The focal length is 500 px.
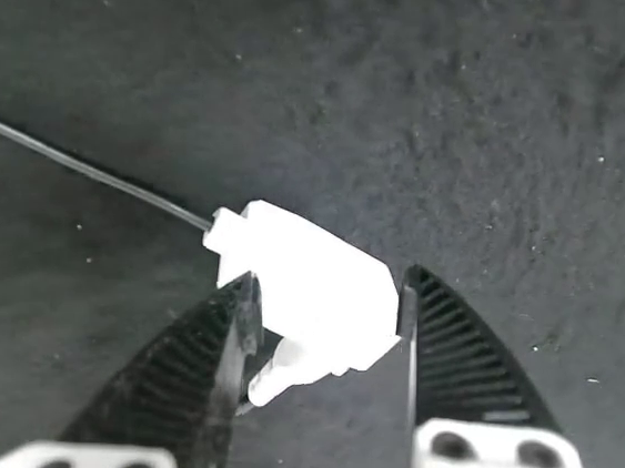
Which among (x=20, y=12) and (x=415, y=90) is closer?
(x=20, y=12)

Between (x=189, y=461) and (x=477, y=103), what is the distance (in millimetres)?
109

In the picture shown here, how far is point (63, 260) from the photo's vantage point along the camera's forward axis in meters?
0.138

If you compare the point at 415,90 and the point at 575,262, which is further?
the point at 575,262

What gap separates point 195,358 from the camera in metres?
0.098

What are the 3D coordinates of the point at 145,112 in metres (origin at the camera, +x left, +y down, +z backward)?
(0.040, -0.029, -0.119)

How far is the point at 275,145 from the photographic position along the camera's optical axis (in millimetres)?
131

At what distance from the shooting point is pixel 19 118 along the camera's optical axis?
11.4 cm

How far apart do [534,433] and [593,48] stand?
0.102m

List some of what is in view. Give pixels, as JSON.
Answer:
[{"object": "thin black cord", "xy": [80, 164]}, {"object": "white two-prong plug", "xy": [315, 286]}]

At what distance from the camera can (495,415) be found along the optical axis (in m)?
0.085

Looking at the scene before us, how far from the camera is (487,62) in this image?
0.128 m

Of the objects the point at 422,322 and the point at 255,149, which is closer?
the point at 422,322

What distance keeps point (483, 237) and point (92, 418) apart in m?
0.123

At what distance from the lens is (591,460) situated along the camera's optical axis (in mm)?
264

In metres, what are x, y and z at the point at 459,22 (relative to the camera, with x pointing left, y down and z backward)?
(-0.035, -0.051, -0.121)

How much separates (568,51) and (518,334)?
106 millimetres

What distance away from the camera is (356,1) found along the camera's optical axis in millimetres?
114
